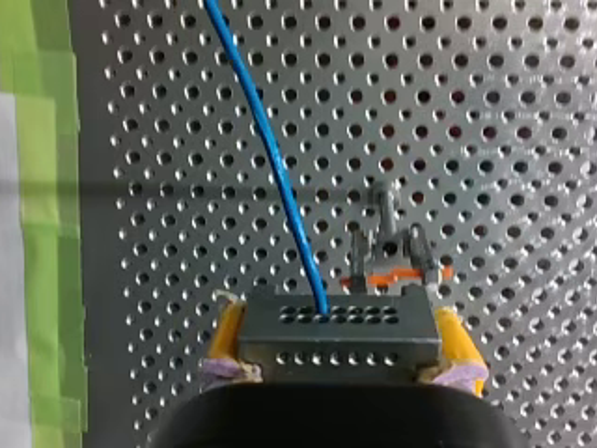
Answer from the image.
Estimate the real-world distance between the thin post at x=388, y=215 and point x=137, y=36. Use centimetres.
About 19.0 cm apart.
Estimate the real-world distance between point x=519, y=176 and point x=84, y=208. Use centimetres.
About 27.7 cm apart.
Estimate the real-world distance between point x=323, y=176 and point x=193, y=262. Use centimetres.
About 10.5 cm apart.
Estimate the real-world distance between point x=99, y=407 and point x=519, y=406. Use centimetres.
About 29.4 cm apart.
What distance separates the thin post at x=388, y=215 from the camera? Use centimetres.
Roughly 28.2 cm from the viewpoint.
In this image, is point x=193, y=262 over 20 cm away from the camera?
Yes.
